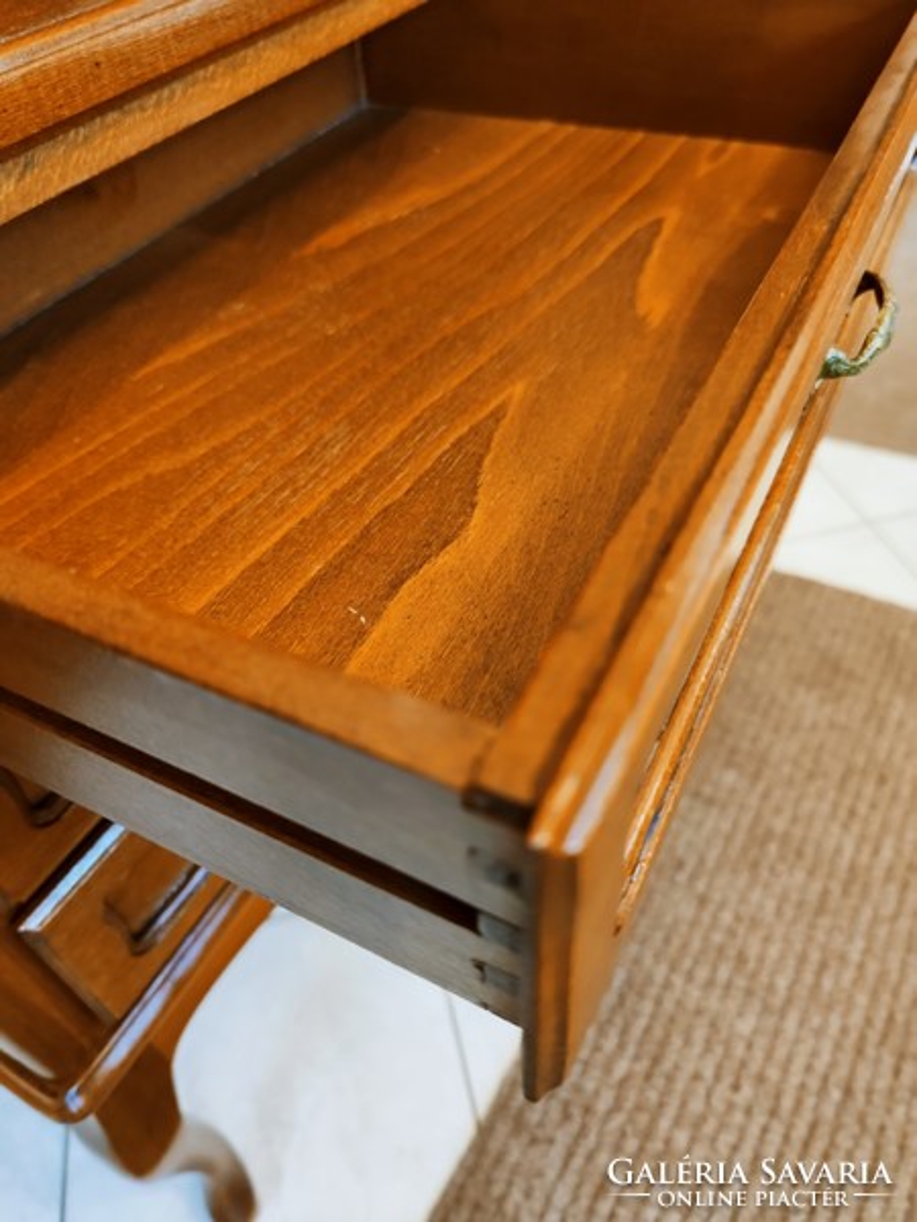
What's the 3D distance the metal drawer handle ring @ (873, 337) to the point at (164, 186)? Report lengths in m. Format: JSON -> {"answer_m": 0.505}
Is the point at (255, 504) nearer the camera than the point at (312, 125), or is it the reverse? Format: JSON -> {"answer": "point at (255, 504)"}
Need the camera-distance difference: the metal drawer handle ring @ (873, 337) minus the point at (604, 721). Report lengths in m. Format: JSON -> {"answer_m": 0.256}
How far does the point at (164, 186) lie from the point of view of this shot? Report lengths in m. Format: JSON -> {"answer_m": 0.976}
